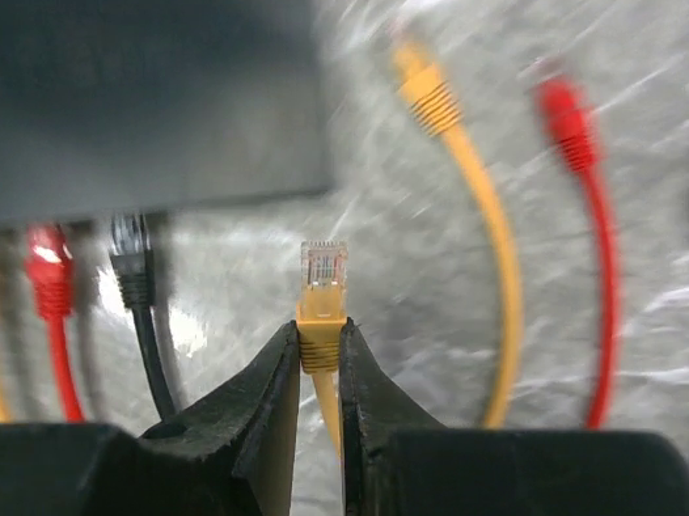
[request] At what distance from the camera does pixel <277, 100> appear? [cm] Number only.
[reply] 17.2
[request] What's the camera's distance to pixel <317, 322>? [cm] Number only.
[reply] 13.9
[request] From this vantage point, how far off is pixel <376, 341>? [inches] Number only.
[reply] 8.0
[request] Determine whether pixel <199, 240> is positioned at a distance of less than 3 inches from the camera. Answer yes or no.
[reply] No
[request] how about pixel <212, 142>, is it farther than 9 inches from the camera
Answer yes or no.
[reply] No
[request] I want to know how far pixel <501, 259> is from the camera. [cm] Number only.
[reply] 20.1
